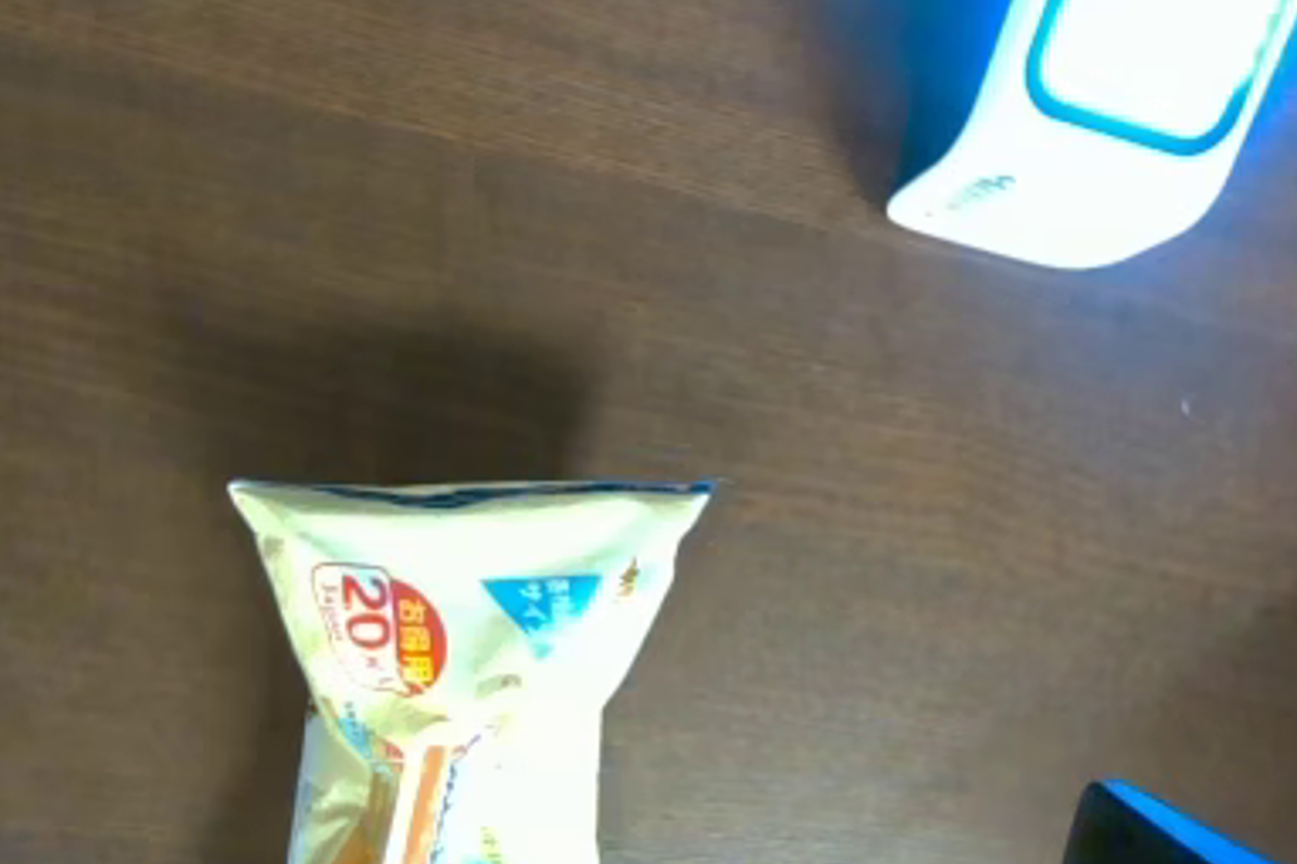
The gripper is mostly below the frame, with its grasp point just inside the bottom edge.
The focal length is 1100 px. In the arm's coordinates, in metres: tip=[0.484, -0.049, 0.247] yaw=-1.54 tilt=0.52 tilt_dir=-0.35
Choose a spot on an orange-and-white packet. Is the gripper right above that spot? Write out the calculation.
Orange-and-white packet: pixel (472, 594)
Where the gripper would land: (387, 633)
Offset right in the image ≈ 0.017 m
Offset up in the image ≈ 0.008 m
Image right, in the arm's axes = (cos(yaw), sin(yaw)) = (cos(-1.54), sin(-1.54)) = (0.031, -1.000)
Image up, in the arm's axes = (-sin(yaw), cos(yaw)) = (1.000, 0.031)
Move = offset right × image right + offset up × image up = 0.017 × (0.031, -1.000) + 0.008 × (1.000, 0.031) = (0.009, -0.017) m
Target = tip + move = (0.484, -0.049) + (0.009, -0.017) = (0.493, -0.066) m
Distance to move = √(0.009² + (-0.017)²) = 0.019 m
Lined up (within 0.02 m)? 0.019 < 0.02, so yes
